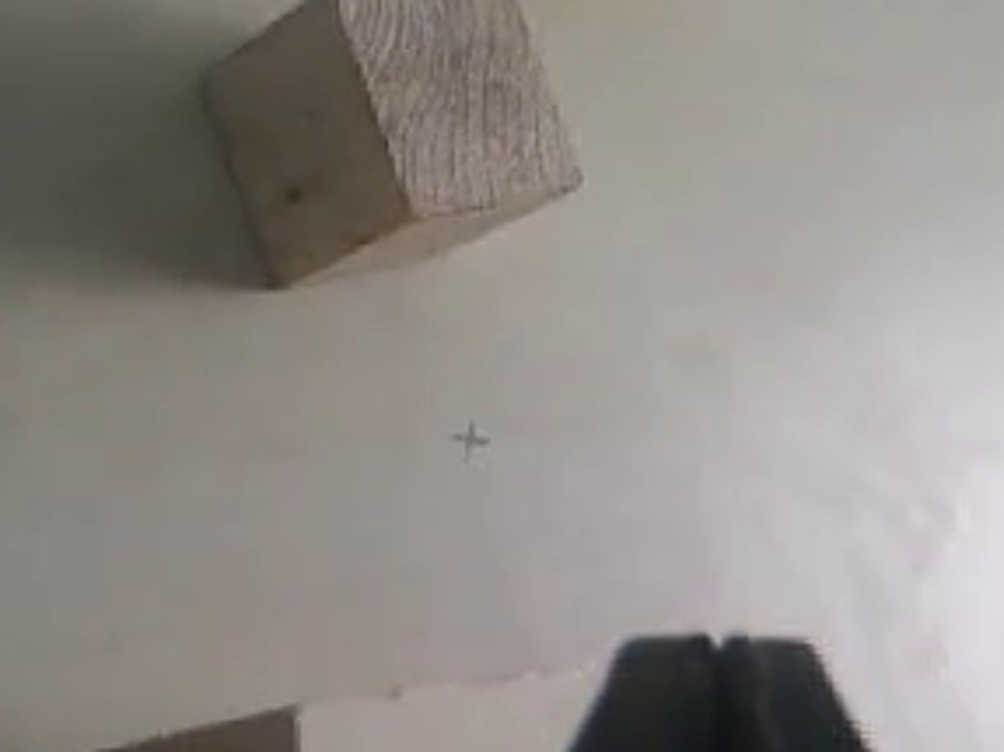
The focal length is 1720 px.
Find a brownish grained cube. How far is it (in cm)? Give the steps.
Position in the image: (390, 124)
Endpoints: (232, 176), (538, 64)
Size in the image = sqrt((538 - 232)^2 + (176 - 64)^2) = 326 px
Real size ≈ 6.7 cm
Distance from the camera = focal length * real size / size in the image = 1720 * 6.7 / 326 = 35.3 cm
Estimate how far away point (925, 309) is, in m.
0.529
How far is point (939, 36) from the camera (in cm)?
57.9
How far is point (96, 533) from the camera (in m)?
0.320
